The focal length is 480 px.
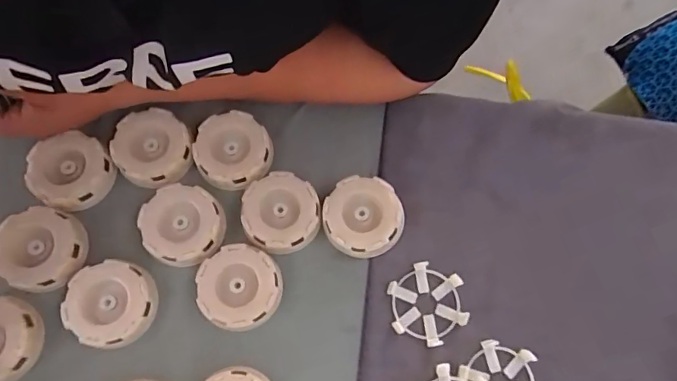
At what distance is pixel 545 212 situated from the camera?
1.359 ft

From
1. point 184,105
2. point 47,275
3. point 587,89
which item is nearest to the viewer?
point 47,275

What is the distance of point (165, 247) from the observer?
35.9 cm

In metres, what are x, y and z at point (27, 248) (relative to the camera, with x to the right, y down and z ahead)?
(-0.233, 0.043, 0.361)

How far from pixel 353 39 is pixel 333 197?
0.118 meters

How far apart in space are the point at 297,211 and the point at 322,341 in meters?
0.102

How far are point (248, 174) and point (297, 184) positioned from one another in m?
0.040

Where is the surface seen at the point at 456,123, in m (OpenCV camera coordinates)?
(0.102, -0.058, 0.415)

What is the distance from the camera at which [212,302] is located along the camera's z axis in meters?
0.352

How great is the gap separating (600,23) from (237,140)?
3.570 feet

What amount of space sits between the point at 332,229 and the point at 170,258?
0.405 ft

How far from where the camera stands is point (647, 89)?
0.692m

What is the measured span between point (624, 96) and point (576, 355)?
568mm

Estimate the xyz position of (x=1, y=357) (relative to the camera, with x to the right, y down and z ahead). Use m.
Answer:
(-0.236, 0.117, 0.338)

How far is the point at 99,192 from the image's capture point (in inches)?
15.17

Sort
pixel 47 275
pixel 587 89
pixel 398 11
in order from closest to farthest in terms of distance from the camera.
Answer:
1. pixel 398 11
2. pixel 47 275
3. pixel 587 89

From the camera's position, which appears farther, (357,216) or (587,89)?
(587,89)

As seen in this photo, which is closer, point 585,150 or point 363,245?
point 363,245

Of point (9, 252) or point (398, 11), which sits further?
point (9, 252)

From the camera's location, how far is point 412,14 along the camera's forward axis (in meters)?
0.313

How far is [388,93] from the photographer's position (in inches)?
15.98

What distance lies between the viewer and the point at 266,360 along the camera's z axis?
1.192ft

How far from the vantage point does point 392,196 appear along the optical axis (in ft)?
1.219
